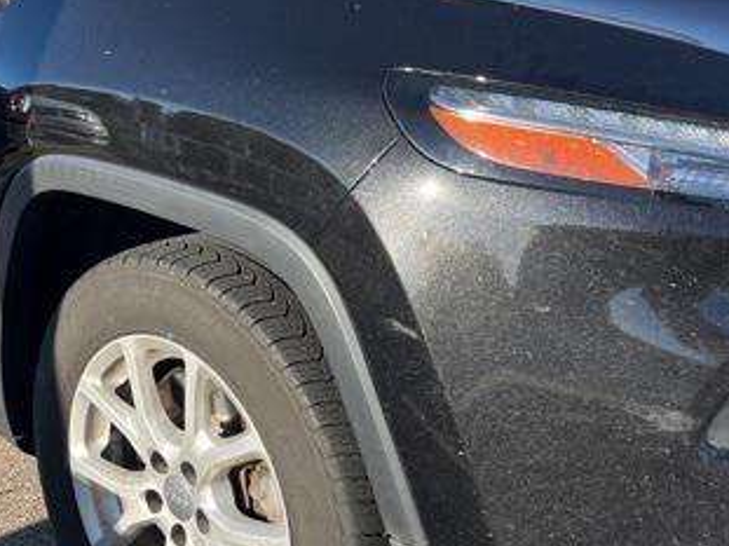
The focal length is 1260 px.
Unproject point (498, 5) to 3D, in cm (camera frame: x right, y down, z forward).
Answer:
(18, -36, 172)

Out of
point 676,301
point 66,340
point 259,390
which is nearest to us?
point 676,301

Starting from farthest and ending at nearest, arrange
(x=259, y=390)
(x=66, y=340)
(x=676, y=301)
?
(x=66, y=340), (x=259, y=390), (x=676, y=301)

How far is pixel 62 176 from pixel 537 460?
961mm

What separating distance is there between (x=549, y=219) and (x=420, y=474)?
38 centimetres

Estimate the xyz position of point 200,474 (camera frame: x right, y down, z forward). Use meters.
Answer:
(-0.27, 0.33, 2.08)

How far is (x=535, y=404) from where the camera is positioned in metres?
1.58

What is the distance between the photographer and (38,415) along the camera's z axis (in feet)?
7.65

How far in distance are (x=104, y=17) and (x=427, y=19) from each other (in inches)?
24.0

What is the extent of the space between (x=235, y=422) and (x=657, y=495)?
742 mm

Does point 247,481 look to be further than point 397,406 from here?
Yes

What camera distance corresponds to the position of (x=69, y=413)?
7.41 feet

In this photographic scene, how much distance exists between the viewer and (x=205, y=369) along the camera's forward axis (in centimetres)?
198

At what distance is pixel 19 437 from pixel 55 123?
706mm

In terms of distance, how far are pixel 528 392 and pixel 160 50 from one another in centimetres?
80

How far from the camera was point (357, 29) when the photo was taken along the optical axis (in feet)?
5.74

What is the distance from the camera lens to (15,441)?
2495 millimetres

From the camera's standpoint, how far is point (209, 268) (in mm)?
1946

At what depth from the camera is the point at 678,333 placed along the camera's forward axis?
1.53 metres

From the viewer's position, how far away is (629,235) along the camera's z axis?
1.54 m

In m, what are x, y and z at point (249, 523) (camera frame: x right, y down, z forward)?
(-0.19, 0.40, 2.03)

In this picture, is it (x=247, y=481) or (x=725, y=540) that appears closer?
(x=725, y=540)
